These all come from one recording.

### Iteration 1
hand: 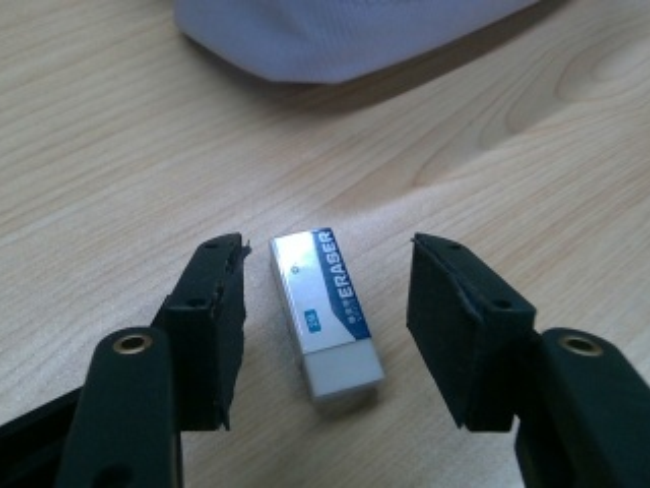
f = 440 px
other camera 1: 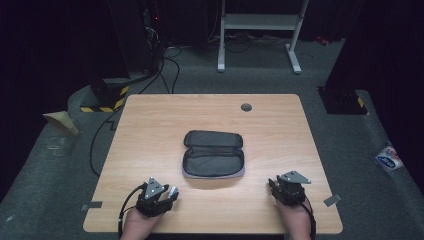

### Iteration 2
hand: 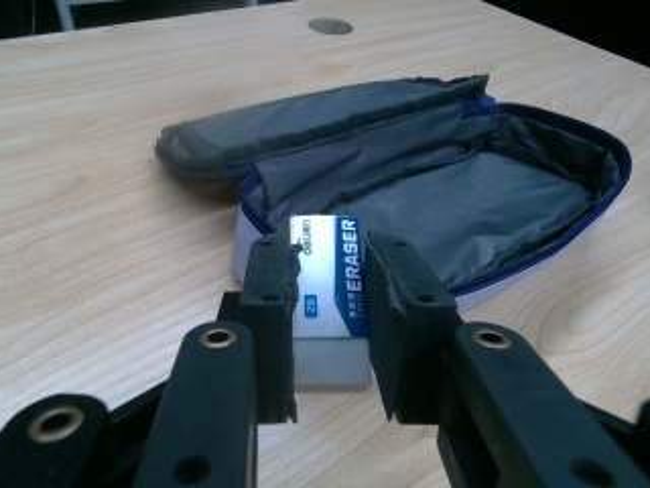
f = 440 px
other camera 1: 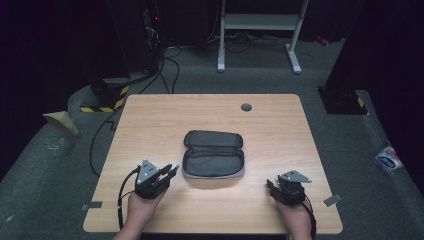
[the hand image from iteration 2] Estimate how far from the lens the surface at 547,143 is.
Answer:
It's about 29.7 centimeters away.
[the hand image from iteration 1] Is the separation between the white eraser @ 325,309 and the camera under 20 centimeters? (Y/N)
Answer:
Y.
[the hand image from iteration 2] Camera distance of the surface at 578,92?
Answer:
It's roughly 43.2 centimeters from the lens.
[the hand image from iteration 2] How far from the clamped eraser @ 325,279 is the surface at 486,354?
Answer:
4.8 centimeters
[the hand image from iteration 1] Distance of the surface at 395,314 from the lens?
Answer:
Depth: 12.4 centimeters.
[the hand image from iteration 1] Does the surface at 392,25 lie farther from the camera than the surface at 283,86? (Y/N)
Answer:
N.
